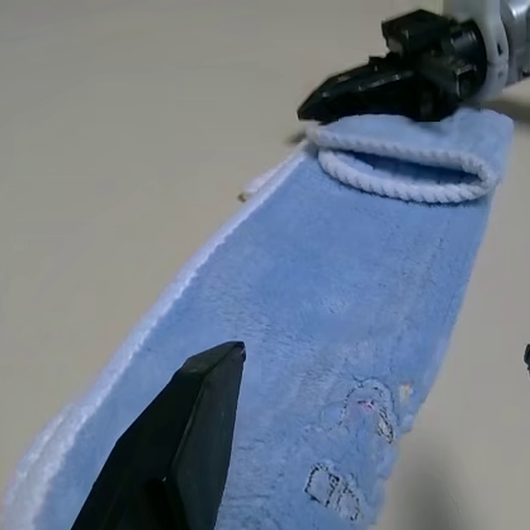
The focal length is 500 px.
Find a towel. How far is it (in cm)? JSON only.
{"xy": [336, 273], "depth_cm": 22.0}
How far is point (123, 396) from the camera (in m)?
0.17
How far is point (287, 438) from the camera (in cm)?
16.6
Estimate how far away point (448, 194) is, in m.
0.26
